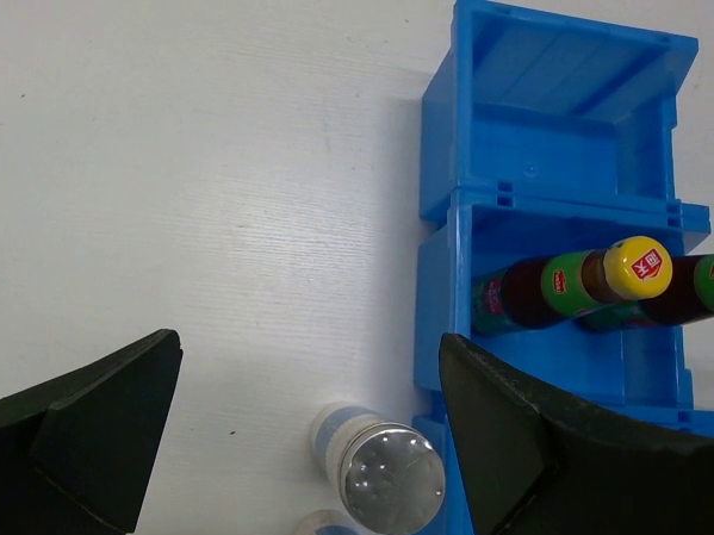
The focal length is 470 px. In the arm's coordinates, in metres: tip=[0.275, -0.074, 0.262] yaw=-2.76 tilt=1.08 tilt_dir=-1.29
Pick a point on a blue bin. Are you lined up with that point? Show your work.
Blue bin: pixel (551, 107)
Where the gripper would land if lowered straight down: (264, 366)
Offset right in the picture ~ 0.273 m
Offset up in the picture ~ 0.251 m
Picture right, in the arm's axes = (cos(yaw), sin(yaw)) = (cos(-2.76), sin(-2.76)) = (-0.928, -0.372)
Picture up, in the arm's axes = (-sin(yaw), cos(yaw)) = (0.372, -0.928)
Move = offset right * picture right + offset up * picture up = 0.273 * (-0.928, -0.372) + 0.251 * (0.372, -0.928) = (-0.160, -0.334) m
Goal = tip + move = (0.275, -0.074) + (-0.160, -0.334) = (0.115, -0.408) m
Distance to move = sqrt((-0.160)**2 + (-0.334)**2) = 0.370 m
Lined up (within 0.02 m)? 0.370 >= 0.02, so no
